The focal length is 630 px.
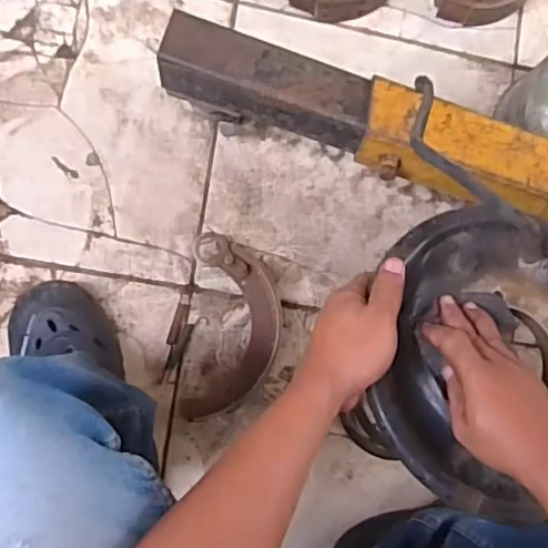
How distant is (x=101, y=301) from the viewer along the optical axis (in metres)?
0.811

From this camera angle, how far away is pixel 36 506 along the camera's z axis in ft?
1.016

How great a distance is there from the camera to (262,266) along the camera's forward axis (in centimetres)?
83.7

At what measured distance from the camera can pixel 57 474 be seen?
1.061 feet

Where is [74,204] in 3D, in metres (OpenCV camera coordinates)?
(-0.248, -0.081, 0.843)

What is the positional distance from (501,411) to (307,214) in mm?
481

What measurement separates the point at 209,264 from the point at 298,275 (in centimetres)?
11.7

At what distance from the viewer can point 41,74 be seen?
0.892 m

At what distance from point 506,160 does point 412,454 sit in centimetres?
40.7

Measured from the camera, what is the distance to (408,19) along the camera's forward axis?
95.4 cm

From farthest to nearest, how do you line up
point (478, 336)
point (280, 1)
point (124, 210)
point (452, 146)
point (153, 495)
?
point (280, 1)
point (124, 210)
point (452, 146)
point (478, 336)
point (153, 495)

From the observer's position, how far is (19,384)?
1.204 feet

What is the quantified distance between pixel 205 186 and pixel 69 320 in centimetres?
25.0

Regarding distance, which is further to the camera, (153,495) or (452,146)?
(452,146)

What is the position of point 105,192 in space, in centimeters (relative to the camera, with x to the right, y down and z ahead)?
(-21.1, -9.7, 85.2)

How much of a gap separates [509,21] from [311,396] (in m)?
0.772

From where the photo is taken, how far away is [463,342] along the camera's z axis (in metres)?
0.468

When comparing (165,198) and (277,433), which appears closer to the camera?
(277,433)

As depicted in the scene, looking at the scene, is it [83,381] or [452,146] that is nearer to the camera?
[83,381]

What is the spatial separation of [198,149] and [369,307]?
18.75 inches

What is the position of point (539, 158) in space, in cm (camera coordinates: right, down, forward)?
(30.5, -13.0, 73.1)

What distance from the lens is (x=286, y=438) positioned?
404 millimetres

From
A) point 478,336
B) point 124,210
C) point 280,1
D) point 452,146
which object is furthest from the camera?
point 280,1
